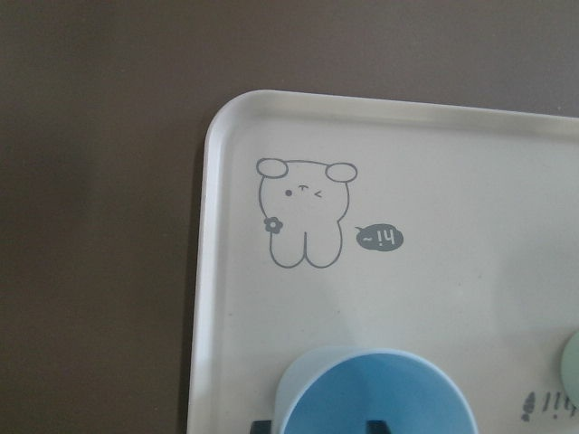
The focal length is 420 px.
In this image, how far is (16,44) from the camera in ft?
0.776

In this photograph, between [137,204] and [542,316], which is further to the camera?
[542,316]

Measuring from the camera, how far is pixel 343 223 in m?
0.246

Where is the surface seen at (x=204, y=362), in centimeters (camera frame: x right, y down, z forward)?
(-4.5, 7.5, 22.1)

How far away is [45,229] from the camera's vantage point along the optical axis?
22.5 cm

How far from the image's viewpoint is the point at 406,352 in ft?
0.790

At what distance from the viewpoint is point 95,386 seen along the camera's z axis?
217mm

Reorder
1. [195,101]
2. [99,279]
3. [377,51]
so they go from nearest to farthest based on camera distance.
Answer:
[99,279] < [195,101] < [377,51]

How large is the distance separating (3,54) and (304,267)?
0.681 ft

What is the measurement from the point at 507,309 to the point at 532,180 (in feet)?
0.275

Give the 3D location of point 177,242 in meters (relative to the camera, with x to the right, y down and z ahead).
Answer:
(-0.062, 0.013, 0.233)

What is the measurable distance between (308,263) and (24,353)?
0.507 feet

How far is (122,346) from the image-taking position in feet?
0.727

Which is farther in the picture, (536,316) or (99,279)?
(536,316)

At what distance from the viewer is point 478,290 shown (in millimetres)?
252

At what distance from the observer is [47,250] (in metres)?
0.223

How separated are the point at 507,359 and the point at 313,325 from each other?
11.8 centimetres

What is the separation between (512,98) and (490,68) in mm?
24

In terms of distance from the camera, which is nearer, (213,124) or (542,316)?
(213,124)

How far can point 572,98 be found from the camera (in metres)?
0.282

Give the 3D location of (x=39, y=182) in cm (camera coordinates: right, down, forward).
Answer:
(-13.6, -2.0, 22.8)

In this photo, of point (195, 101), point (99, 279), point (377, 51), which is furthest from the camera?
point (377, 51)
